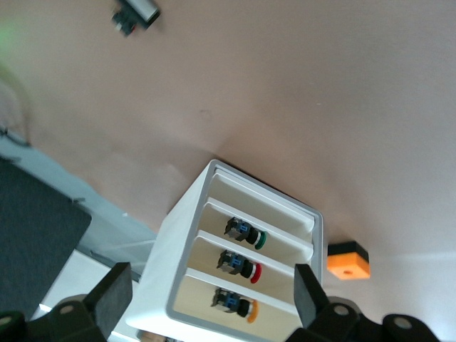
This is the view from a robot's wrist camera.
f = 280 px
end effector lateral offset to the red cap at (256, 273) (cm; positive means right)	+6
TCP to the red cap at (256, 273) along tool axis (cm)	33
forward gap from the jaw tips along the gripper's axis to the green cap at (246, 234) (cm)	36
offset from gripper axis to the button at (236, 305) (cm; positive means right and up)	[+2, -19]
sideways move to the green cap at (246, 234) (cm; positive means right)	+4
the button at (236, 305) depth along approach from the jaw tips (cm)	29
